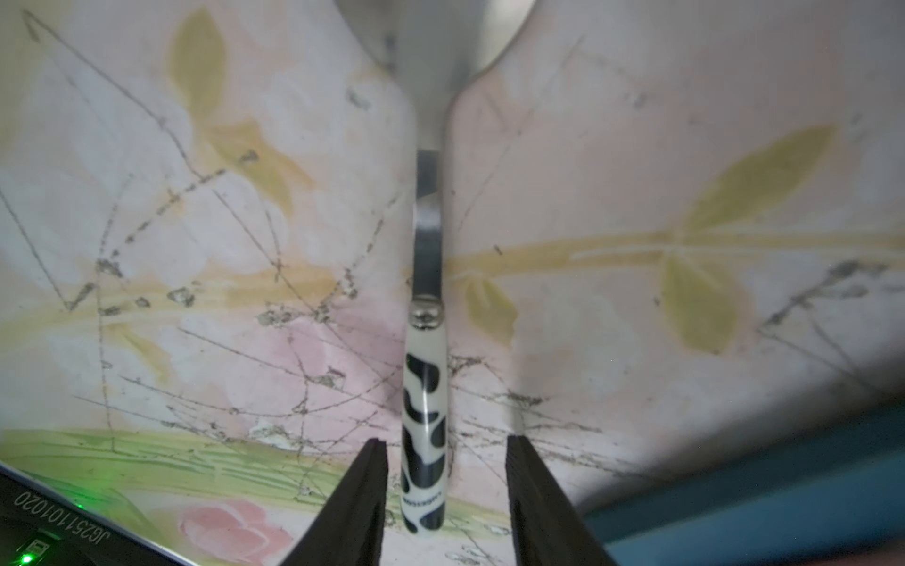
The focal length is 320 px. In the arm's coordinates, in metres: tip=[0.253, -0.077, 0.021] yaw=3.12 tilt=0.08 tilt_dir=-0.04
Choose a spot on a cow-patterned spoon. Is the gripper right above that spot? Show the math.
Cow-patterned spoon: at (425, 393)
Where the gripper would land: (447, 456)
Gap right in the picture ≈ -0.006 m
Gap up in the picture ≈ 0.027 m
Picture right, in the arm's axes = (cos(yaw), sin(yaw)) = (cos(3.12), sin(3.12)) = (-1.000, 0.022)
Picture up, in the arm's axes = (-sin(yaw), cos(yaw)) = (-0.022, -1.000)
Move = gap right · picture right + gap up · picture up = -0.006 · (-1.000, 0.022) + 0.027 · (-0.022, -1.000) = (0.005, -0.027) m
New position = tip + move = (0.253, -0.077) + (0.005, -0.027) = (0.258, -0.104) m
Distance to move = √(0.005² + (-0.027)²) = 0.027 m
Lined up (within 0.02 m)? 0.027 ≥ 0.02, so no
